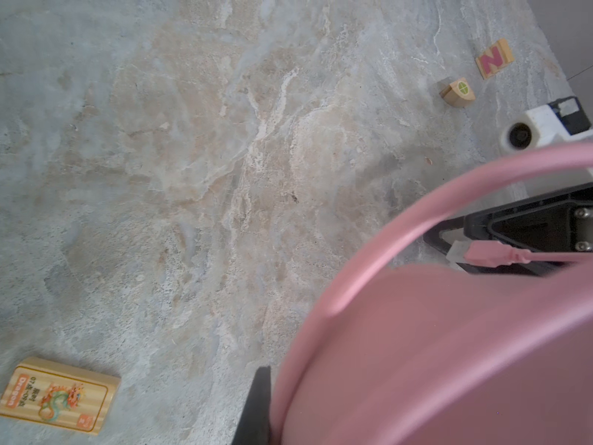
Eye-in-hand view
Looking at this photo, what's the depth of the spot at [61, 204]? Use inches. 6.8 in.
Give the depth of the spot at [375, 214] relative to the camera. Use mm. 273 mm.
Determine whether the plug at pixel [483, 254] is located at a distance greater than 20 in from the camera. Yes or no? No.
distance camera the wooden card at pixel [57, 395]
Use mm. 139 mm.
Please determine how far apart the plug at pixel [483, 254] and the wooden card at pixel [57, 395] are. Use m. 0.307 m.
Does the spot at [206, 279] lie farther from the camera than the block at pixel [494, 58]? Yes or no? No.
